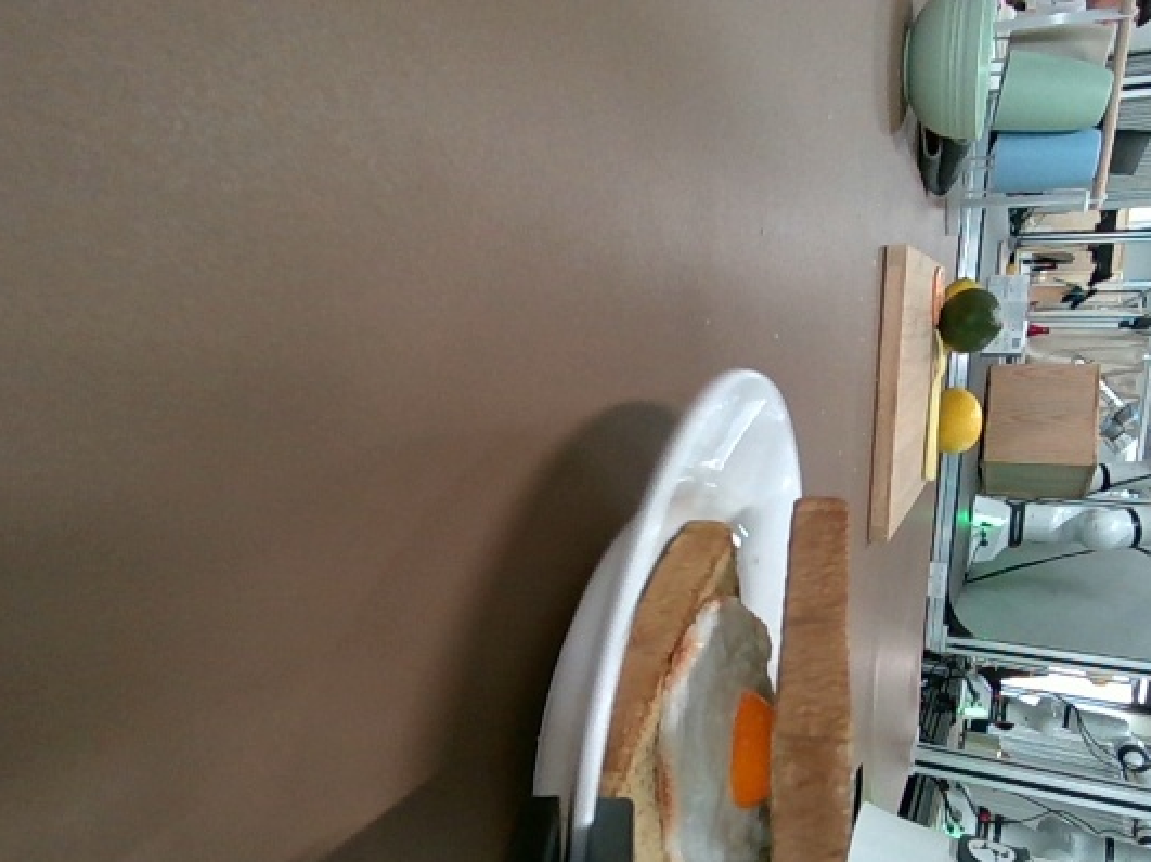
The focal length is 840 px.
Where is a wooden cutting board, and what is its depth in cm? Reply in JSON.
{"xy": [911, 358], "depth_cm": 72.9}
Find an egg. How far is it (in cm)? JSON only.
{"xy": [718, 694], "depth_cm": 19.0}
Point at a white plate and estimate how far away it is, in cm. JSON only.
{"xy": [729, 466], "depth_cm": 24.0}
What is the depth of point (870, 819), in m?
0.714
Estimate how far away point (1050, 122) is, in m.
0.882
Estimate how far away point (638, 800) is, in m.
0.171
